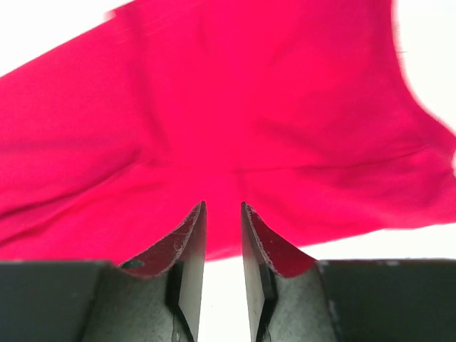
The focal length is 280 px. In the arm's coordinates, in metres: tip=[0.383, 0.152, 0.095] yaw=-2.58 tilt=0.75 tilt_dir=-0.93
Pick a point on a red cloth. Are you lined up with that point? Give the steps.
Red cloth: at (274, 105)
Where the gripper would land if lowered vertically: (230, 185)
Error right in the picture ≈ 0.035 m
Error up in the picture ≈ 0.063 m
Picture right, in the arm's axes = (cos(yaw), sin(yaw)) = (cos(-2.58), sin(-2.58)) = (-0.846, -0.533)
Picture up, in the arm's axes = (-sin(yaw), cos(yaw)) = (0.533, -0.846)
Move = error right × picture right + error up × picture up = 0.035 × (-0.846, -0.533) + 0.063 × (0.533, -0.846) = (0.004, -0.072) m
Goal = tip + move = (0.383, 0.152) + (0.004, -0.072) = (0.387, 0.080) m
Length of the move = √(0.004² + (-0.072)²) = 0.072 m
Lined up (within 0.02 m)? 0.072 ≥ 0.02, so no
